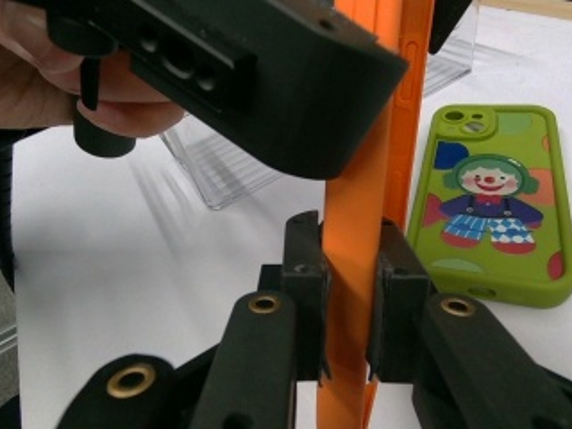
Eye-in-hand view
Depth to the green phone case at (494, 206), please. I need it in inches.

about 7.9 inches

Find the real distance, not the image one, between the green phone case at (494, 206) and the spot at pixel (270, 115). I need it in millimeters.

about 180 millimeters

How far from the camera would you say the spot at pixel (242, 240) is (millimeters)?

about 242 millimeters

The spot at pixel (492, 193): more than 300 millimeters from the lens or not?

no

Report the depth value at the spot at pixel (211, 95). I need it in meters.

about 0.061 meters

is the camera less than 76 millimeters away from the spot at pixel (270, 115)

yes

